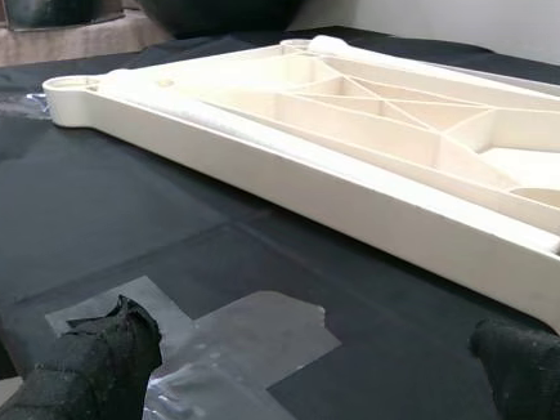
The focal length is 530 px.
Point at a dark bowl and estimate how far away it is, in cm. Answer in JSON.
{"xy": [254, 1], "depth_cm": 83.1}
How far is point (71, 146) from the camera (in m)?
0.429
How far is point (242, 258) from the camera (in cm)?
29.0
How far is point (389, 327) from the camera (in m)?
0.240
